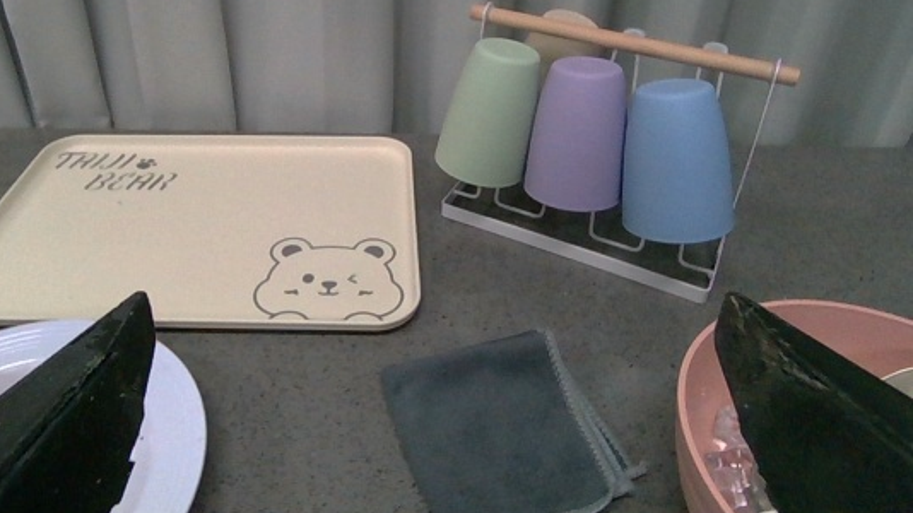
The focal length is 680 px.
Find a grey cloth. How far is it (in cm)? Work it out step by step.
Location: (508, 448)
Opposite edges: (408, 464), (595, 414)
Size in the image = sqrt((595 - 408)**2 + (464 - 414)**2) = 194 px
Real size ~ 12.3 cm
Distance = focal length * real size / size in the image = 680 * 12.3 / 194 = 43.1 cm
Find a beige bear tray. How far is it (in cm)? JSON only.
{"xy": [241, 229], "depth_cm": 61.0}
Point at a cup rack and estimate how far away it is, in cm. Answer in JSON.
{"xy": [592, 238], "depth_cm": 58.3}
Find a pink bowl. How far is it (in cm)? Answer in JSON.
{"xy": [872, 337], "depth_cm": 38.4}
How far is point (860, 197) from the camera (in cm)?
65.5
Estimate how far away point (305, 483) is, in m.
0.40
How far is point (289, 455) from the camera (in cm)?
41.4
